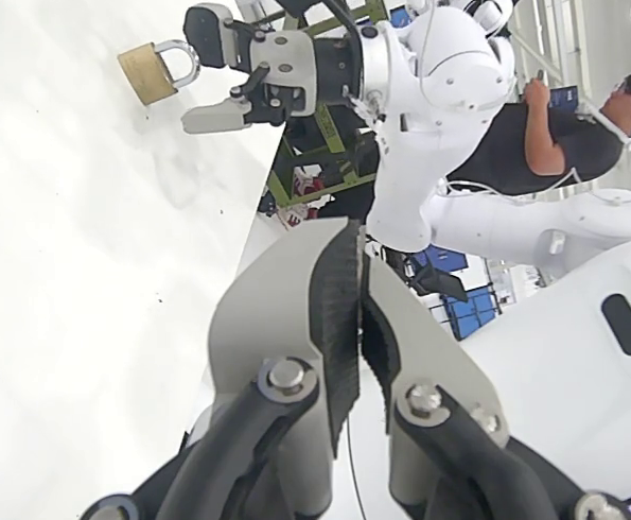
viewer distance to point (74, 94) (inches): 14.9
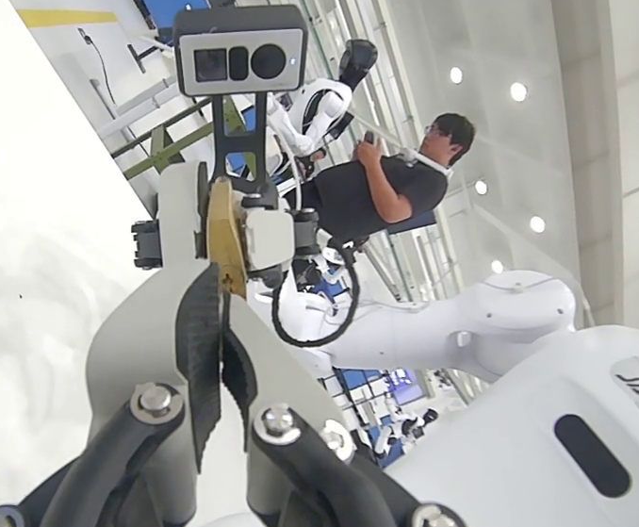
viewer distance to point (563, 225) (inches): 204.1
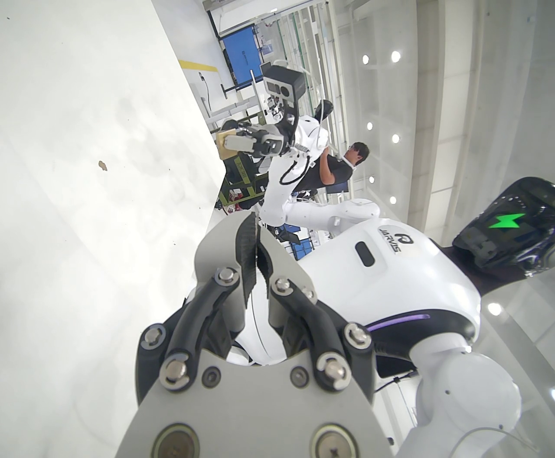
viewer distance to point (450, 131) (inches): 128.0
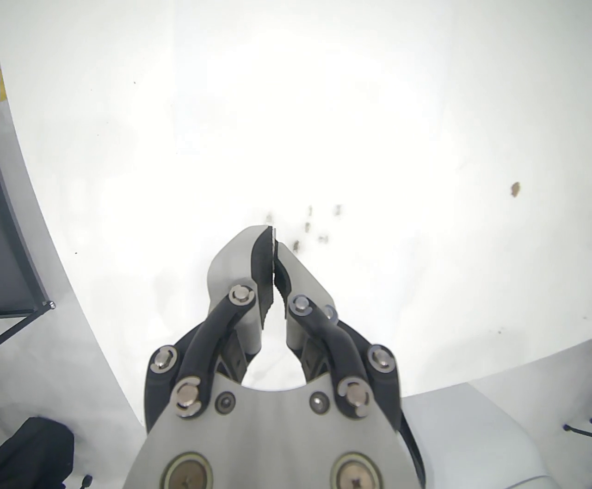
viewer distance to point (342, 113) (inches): 6.3
